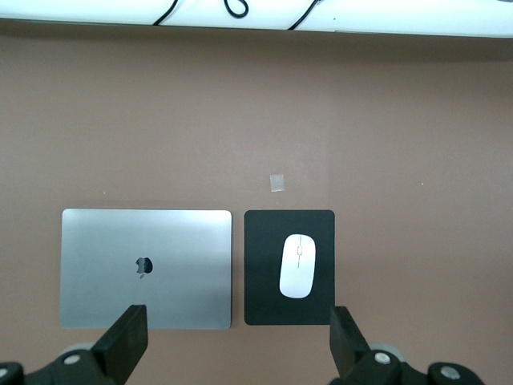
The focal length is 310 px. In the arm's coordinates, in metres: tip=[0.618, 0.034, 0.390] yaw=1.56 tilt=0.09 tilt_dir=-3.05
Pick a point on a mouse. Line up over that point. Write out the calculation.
Mouse: at (298, 258)
Going straight down, the gripper lands at: (256, 230)
Offset right in the image: about 0.076 m
Offset up in the image: about -0.051 m
Image right, in the arm's axes = (cos(yaw), sin(yaw)) = (cos(1.56), sin(1.56)) = (0.011, 1.000)
Image up, in the arm's axes = (-sin(yaw), cos(yaw)) = (-1.000, 0.011)
Move = offset right * image right + offset up * image up = 0.076 * (0.011, 1.000) + (-0.051) * (-1.000, 0.011) = (0.052, 0.075) m
Target = tip + move = (0.618, 0.034) + (0.052, 0.075) = (0.670, 0.109) m
Length of the move = sqrt(0.052^2 + 0.075^2) = 0.091 m
Lined up before the move (within 0.02 m)? 0.091 >= 0.02, so no
